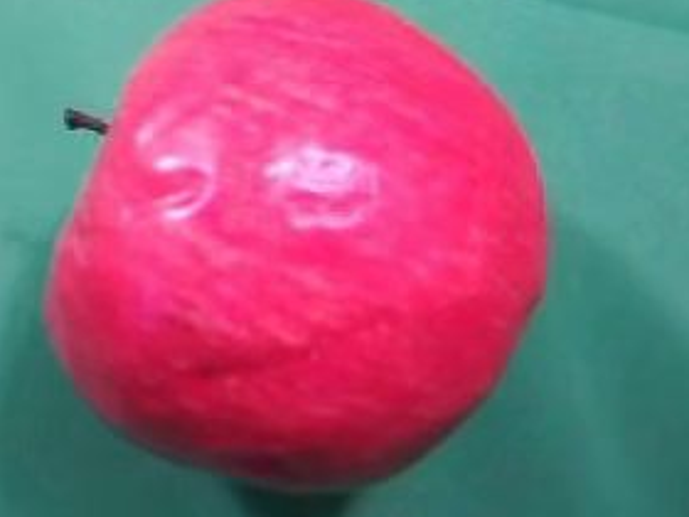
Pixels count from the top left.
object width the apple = 64 millimetres
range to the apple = 155 millimetres
